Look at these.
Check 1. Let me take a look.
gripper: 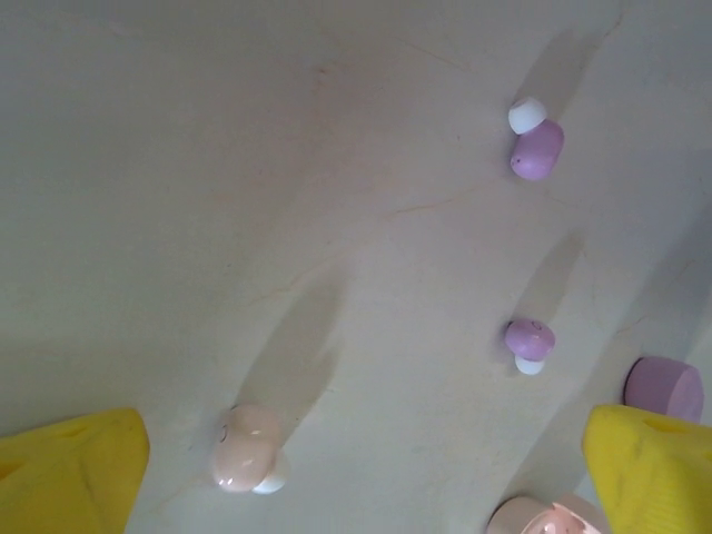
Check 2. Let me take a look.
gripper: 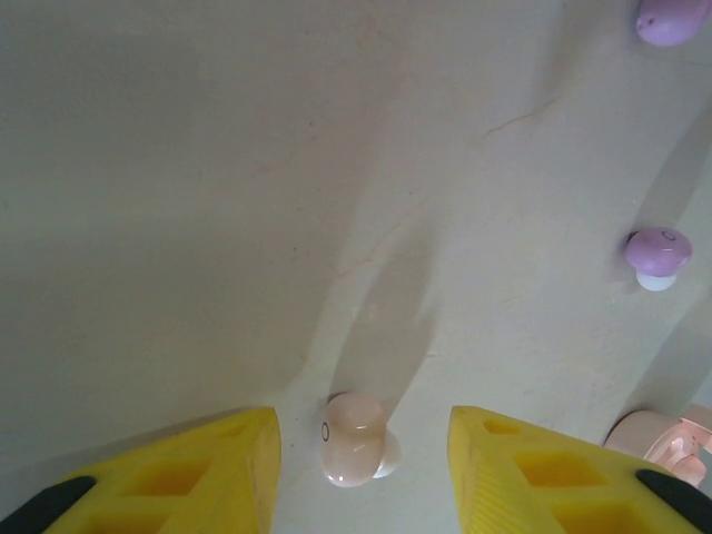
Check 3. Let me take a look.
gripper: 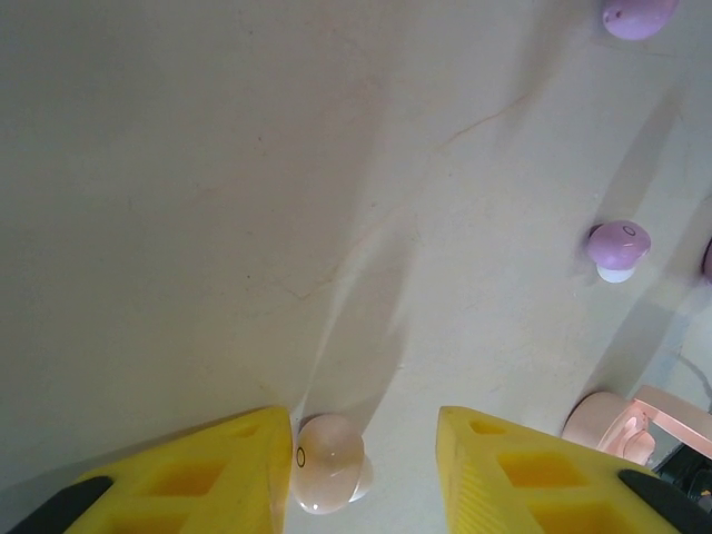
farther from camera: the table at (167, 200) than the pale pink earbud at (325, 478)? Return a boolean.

false

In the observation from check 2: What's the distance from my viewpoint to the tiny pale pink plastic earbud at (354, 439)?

9.7 centimetres

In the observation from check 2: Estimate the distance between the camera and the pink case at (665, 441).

17.3 centimetres

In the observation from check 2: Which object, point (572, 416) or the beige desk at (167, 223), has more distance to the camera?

point (572, 416)

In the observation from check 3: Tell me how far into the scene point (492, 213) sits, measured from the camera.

11.1 centimetres

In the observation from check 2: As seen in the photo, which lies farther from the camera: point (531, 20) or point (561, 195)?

point (561, 195)

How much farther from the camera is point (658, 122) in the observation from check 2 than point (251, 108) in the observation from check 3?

6.4 centimetres

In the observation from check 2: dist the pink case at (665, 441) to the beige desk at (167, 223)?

20.0 centimetres

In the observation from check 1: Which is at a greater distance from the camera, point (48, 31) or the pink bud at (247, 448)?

the pink bud at (247, 448)

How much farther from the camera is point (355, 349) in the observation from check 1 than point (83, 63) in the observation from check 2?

7.4 centimetres

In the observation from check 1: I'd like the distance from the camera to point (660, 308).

25.7 centimetres

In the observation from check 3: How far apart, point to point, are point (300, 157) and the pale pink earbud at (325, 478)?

6.6 centimetres

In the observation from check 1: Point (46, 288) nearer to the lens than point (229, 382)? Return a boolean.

true

